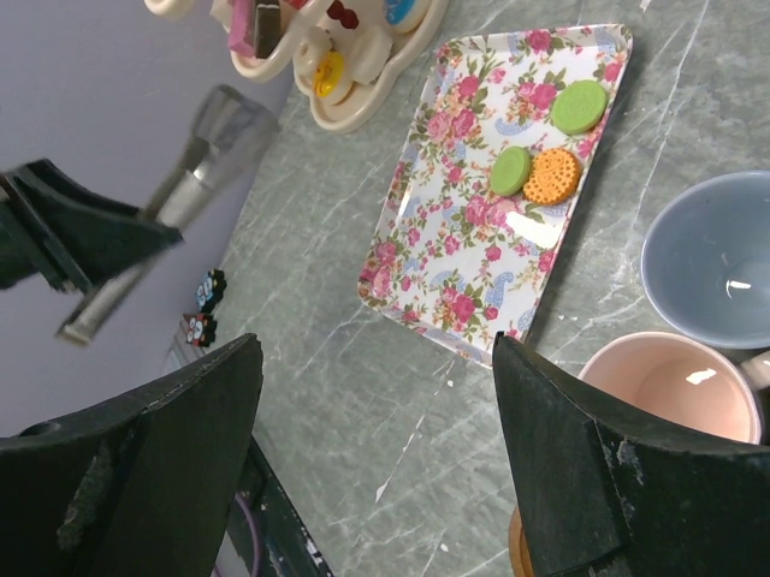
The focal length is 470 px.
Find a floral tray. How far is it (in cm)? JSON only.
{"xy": [458, 265], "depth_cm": 45.2}
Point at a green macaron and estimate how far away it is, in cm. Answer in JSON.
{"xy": [579, 108], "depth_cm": 38.6}
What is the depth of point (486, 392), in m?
0.41
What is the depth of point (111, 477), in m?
0.07
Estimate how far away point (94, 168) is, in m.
0.68
